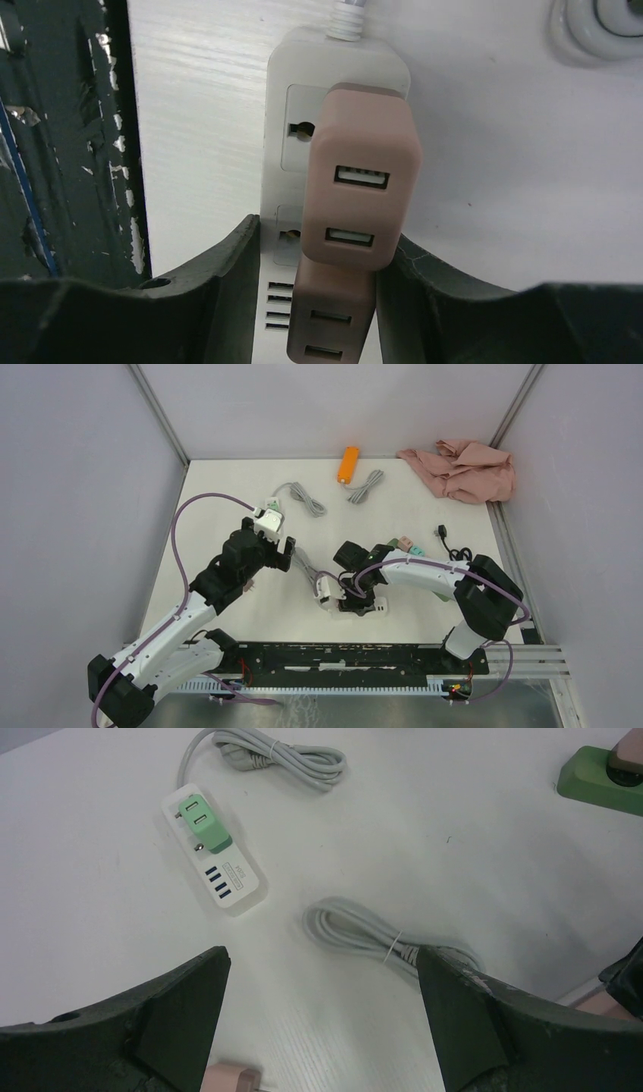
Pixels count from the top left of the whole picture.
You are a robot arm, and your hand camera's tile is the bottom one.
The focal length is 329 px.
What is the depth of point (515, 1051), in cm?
7.3
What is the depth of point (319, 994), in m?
0.322
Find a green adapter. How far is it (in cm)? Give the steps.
Pixel: (202, 822)
Endpoints: (184, 801), (219, 851)
Apparent size = sqrt((219 - 184)^2 + (851 - 801)^2) = 61 px
Physical size ≈ 5.6 cm
Distance = focal length * physical size / apparent size = 329 * 5.6 / 61 = 30.2 cm
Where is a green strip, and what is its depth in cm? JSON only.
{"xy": [598, 785], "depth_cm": 33.2}
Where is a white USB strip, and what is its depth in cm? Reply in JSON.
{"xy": [227, 879], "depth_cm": 33.2}
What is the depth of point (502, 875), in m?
0.342
